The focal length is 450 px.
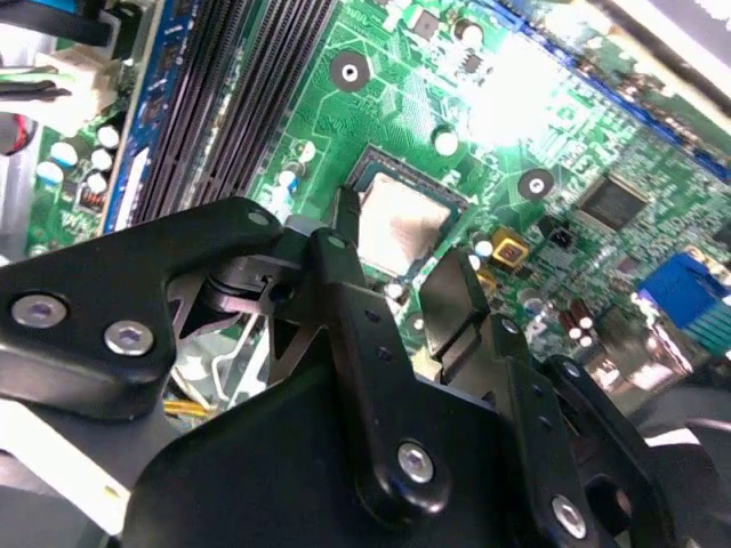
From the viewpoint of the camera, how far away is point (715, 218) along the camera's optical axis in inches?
6.61

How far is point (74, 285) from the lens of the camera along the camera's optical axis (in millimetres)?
69

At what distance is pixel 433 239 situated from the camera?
0.550 ft

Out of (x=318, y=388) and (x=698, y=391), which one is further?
(x=698, y=391)

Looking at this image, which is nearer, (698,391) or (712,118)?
(712,118)

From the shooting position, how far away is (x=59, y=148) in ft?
0.48

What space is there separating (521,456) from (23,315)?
0.08 meters

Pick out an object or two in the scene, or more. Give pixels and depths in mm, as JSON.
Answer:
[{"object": "cpu", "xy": [398, 220], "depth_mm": 163}]

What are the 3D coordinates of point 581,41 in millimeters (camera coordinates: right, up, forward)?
(43, 45, 89)

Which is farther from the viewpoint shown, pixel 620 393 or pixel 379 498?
pixel 620 393

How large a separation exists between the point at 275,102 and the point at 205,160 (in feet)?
0.11

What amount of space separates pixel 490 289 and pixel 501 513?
4.51 inches

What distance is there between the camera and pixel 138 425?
0.07 meters

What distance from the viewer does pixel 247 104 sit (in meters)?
0.14

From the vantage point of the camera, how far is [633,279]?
7.24 inches

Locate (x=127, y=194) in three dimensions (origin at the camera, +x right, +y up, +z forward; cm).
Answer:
(-7.3, 2.3, 13.8)

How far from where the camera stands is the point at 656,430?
151 mm

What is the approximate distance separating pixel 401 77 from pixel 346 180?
0.04 metres
